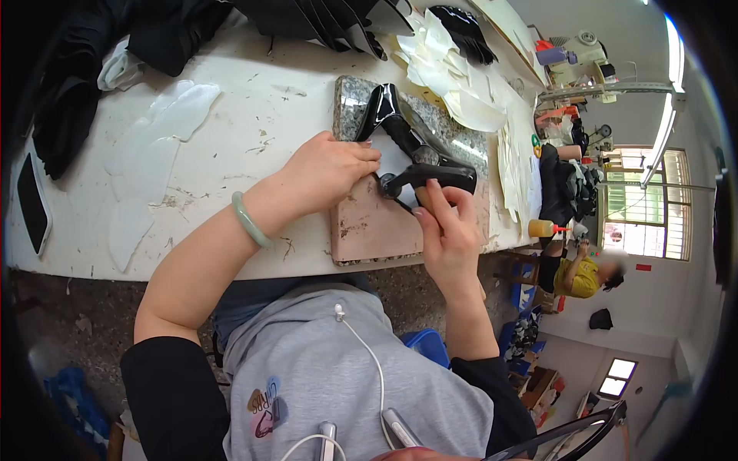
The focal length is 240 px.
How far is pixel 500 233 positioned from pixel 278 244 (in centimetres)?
57.6

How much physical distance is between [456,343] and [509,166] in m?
0.53

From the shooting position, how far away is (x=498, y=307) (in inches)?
84.38

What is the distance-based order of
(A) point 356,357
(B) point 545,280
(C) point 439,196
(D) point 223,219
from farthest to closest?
(B) point 545,280 → (C) point 439,196 → (A) point 356,357 → (D) point 223,219

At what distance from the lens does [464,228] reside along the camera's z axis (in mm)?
250

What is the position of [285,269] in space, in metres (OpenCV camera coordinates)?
(-0.110, 0.052, 0.295)

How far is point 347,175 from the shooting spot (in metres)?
0.24

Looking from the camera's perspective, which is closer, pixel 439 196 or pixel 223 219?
pixel 223 219

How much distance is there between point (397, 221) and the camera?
36.1cm

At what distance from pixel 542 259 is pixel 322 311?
195.3 centimetres

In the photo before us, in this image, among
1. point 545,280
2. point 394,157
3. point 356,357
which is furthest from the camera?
point 545,280

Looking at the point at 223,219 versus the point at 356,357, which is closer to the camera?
the point at 223,219

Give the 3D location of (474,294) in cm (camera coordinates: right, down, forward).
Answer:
(13.2, 8.2, 27.3)

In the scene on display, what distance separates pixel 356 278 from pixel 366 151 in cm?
26.4

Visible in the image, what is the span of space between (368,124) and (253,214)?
7.68 inches

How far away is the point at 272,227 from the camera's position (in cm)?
21.2

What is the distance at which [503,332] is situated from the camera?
7.324 feet

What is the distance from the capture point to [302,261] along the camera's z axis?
307 mm

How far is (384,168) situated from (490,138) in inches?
16.70

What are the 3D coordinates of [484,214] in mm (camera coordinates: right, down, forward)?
(262, -35, 496)

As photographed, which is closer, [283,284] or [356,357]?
[356,357]

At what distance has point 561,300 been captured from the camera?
2.41 m

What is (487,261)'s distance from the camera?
1.93m
